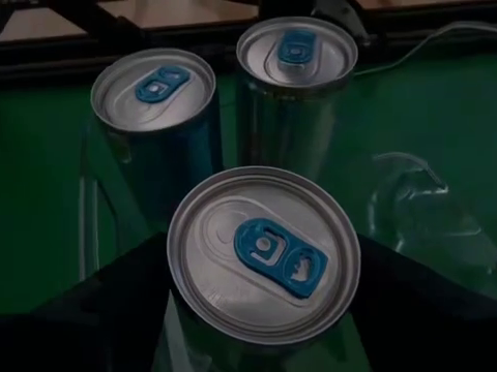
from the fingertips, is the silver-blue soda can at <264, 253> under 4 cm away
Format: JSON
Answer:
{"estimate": true}
